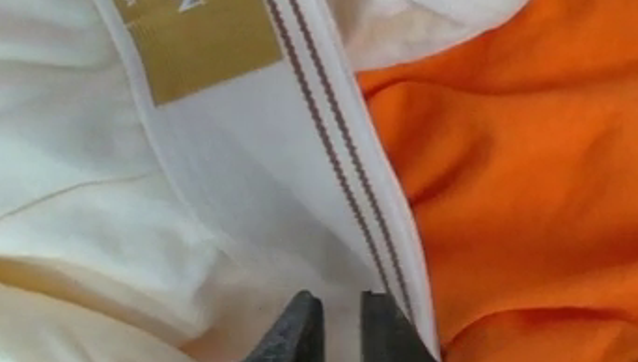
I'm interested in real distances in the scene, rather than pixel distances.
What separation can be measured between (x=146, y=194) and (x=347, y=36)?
46 millimetres

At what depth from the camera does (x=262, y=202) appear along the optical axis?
5.61 inches

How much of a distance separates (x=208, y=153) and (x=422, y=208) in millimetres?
46

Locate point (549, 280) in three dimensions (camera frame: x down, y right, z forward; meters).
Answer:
(0.018, 0.042, 0.144)

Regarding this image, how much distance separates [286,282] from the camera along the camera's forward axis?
5.99 inches

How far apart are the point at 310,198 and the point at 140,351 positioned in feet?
0.154

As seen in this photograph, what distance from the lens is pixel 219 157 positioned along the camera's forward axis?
139mm

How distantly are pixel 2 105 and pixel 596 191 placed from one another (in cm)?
10.8

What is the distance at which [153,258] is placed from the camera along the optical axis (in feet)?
0.487

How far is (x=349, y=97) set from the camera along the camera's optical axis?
0.446ft

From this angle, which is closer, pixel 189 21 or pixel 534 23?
pixel 189 21

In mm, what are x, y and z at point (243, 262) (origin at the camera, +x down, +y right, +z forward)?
(15, -14, 151)

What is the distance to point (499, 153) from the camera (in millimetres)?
155

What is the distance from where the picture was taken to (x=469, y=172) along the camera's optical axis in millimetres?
158

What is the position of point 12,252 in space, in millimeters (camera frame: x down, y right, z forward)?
(13, -55, 148)

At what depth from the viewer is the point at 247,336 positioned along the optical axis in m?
0.164

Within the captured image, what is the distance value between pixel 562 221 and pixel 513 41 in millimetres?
37

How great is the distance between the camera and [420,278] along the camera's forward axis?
0.150 metres
